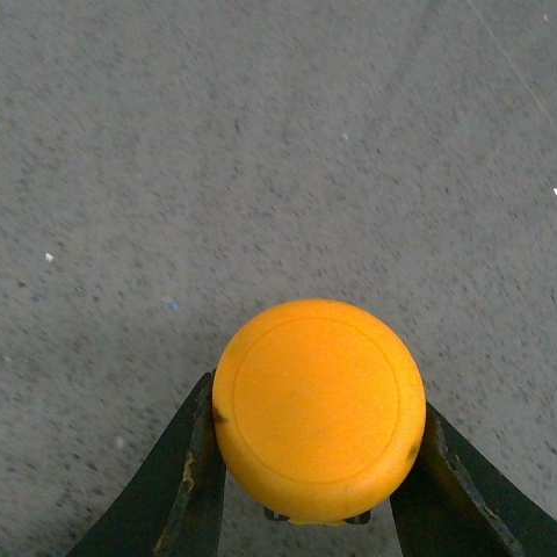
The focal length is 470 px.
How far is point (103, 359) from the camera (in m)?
0.185
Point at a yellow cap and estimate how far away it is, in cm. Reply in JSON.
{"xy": [318, 399], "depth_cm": 7.8}
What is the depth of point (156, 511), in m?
0.063
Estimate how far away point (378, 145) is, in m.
0.275
